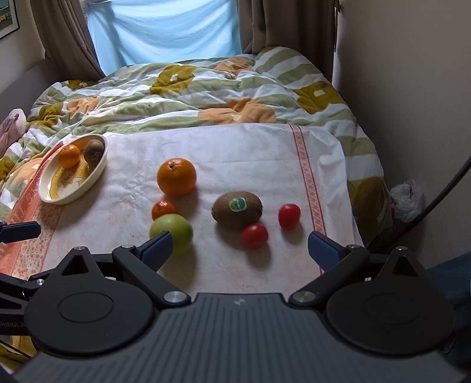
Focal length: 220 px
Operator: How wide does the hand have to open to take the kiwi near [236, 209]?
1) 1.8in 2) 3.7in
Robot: 1
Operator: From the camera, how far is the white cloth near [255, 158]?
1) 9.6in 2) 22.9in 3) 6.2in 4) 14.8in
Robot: 4
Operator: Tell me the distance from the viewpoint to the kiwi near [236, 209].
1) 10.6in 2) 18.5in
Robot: 1
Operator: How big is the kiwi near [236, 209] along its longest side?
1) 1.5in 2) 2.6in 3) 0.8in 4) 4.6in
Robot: 2
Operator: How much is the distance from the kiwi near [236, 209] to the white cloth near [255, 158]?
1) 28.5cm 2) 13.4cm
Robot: 2
